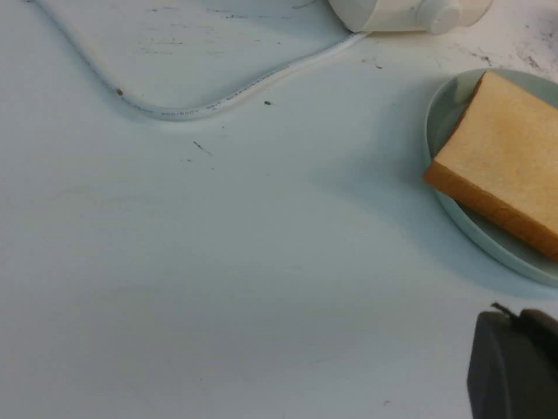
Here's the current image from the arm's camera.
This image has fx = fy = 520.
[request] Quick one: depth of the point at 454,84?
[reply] It's roughly 14.8 inches from the lens.
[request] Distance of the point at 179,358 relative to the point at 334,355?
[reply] ~2.9 inches
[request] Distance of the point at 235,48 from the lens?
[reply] About 14.2 inches from the camera.
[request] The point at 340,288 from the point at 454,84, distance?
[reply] Straight line: 7.5 inches.
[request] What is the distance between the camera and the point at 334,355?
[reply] I'd say 10.0 inches.
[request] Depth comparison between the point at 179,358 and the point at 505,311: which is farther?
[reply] The point at 505,311, by depth.
